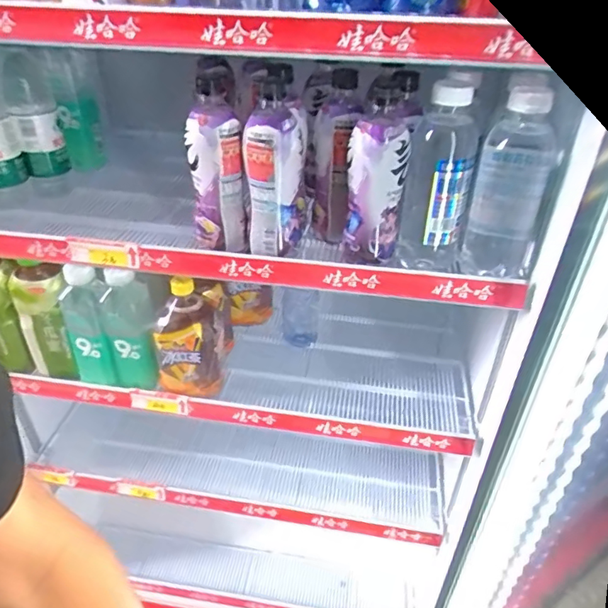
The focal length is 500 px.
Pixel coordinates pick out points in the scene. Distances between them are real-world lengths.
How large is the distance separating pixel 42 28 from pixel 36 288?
1.130 feet

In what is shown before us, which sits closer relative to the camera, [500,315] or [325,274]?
[325,274]

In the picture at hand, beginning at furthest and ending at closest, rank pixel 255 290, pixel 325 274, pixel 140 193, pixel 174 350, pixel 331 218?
1. pixel 255 290
2. pixel 140 193
3. pixel 174 350
4. pixel 331 218
5. pixel 325 274

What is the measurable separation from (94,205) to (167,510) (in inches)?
32.53

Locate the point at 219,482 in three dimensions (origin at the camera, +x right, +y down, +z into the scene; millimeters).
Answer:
(-173, 368, 1037)

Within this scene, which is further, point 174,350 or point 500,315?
point 500,315

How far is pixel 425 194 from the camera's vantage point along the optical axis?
1.938 ft

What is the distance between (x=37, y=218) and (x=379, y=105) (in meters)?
0.544

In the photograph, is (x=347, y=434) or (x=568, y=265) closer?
(x=568, y=265)

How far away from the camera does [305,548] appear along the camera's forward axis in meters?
1.221

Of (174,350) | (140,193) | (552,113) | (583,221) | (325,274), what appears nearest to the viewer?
(583,221)

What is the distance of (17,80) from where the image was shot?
0.692 meters

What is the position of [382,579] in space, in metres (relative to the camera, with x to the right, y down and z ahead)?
(0.198, 0.693, 1.261)

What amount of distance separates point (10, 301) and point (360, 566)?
101.6 cm

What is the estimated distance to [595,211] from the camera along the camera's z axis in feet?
1.439

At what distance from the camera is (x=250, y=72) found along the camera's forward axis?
2.299ft

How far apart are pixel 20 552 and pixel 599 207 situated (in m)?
0.501

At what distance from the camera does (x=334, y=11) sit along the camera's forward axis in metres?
0.443

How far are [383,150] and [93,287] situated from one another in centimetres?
46.5

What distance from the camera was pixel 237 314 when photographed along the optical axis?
0.890 meters

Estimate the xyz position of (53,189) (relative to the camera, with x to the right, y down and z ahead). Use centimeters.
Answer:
(-38.1, -17.4, 76.5)

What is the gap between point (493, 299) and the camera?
57.1 centimetres

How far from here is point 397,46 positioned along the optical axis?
437mm
